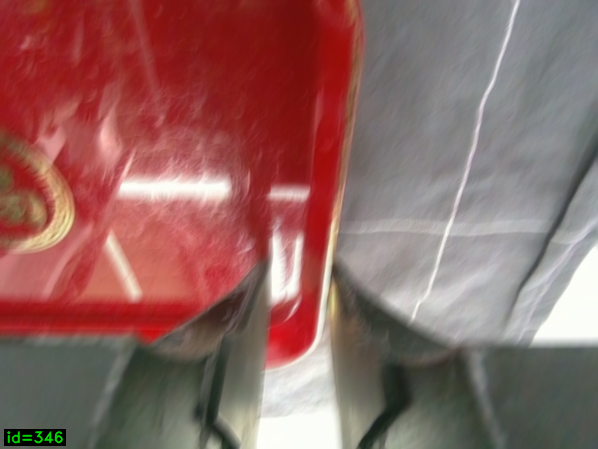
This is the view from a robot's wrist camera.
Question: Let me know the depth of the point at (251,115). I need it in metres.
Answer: Roughly 0.113 metres

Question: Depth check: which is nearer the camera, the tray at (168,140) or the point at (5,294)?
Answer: The tray at (168,140)

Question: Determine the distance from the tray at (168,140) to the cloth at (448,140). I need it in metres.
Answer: Roughly 0.094 metres

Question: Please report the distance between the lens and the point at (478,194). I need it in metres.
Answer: Roughly 0.137 metres

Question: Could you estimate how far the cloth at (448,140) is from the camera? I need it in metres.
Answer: Roughly 0.125 metres

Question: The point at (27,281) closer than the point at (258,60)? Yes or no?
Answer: No

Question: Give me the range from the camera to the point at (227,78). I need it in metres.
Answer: Roughly 0.106 metres

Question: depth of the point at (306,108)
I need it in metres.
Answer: Roughly 0.112 metres

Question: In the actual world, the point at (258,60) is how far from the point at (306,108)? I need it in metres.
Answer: Roughly 0.020 metres

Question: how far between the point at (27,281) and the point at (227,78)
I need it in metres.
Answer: Roughly 0.127 metres

